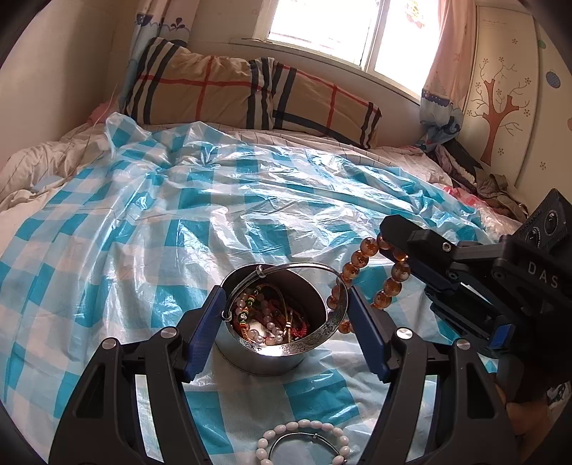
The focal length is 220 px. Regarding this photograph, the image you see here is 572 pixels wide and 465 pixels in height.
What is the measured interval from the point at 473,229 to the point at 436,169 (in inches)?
27.93

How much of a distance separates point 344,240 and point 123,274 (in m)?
0.30

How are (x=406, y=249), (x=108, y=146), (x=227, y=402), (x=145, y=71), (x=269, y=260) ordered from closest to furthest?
1. (x=406, y=249)
2. (x=227, y=402)
3. (x=269, y=260)
4. (x=108, y=146)
5. (x=145, y=71)

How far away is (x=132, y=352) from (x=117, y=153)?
566 millimetres

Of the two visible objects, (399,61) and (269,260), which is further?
(399,61)

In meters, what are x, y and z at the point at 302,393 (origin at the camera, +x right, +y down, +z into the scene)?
(0.016, 0.138, 0.152)

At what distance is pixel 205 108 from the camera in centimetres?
71.3

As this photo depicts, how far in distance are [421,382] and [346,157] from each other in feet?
2.69

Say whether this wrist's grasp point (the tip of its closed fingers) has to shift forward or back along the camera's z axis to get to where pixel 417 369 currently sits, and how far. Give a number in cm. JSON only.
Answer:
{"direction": "back", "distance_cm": 7.8}

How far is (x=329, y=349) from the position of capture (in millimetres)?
200

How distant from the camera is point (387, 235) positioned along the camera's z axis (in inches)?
4.46

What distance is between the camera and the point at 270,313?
206 millimetres

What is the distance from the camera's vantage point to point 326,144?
0.80 metres

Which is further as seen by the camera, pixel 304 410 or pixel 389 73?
pixel 389 73

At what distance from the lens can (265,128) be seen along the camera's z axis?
0.84m

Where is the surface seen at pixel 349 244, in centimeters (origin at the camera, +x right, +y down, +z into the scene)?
(9.5, 1.7, 31.3)

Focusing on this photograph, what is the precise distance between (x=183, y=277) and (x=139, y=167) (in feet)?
1.16

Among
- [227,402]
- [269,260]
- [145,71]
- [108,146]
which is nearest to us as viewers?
[227,402]

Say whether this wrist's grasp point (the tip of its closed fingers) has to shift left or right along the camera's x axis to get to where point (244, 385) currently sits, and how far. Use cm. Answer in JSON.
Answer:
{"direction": "left", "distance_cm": 3.3}

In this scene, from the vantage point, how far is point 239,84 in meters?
0.72

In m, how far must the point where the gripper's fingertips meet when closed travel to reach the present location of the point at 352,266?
0.04

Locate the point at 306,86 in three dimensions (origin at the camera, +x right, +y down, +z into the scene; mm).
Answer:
(100, -655, 829)

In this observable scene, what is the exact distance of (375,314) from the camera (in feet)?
0.29

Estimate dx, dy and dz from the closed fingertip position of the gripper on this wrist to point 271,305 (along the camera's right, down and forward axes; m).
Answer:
(-0.013, 0.038, 0.083)

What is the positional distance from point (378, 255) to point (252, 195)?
22.9 centimetres

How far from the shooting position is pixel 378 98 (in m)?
1.00

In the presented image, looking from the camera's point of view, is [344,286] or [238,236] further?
[238,236]
